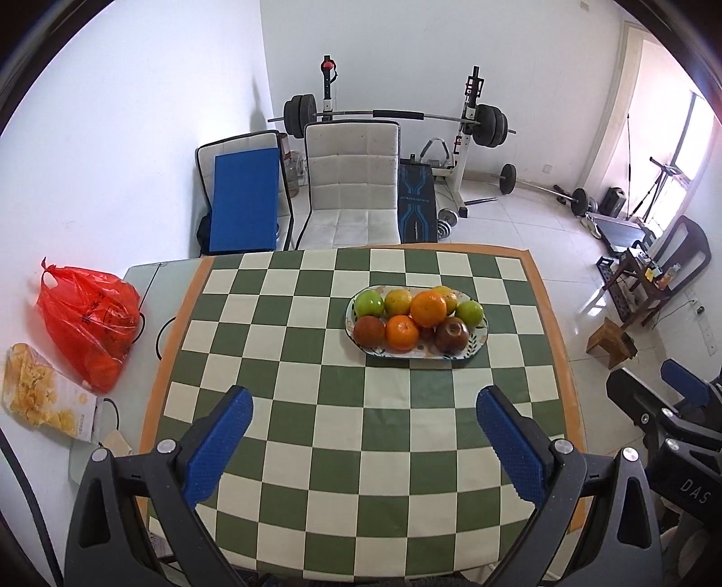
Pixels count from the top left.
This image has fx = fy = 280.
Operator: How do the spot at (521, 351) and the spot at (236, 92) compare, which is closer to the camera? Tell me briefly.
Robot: That's the spot at (521, 351).
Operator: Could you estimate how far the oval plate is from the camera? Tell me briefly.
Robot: It's roughly 48.0 cm from the lens.
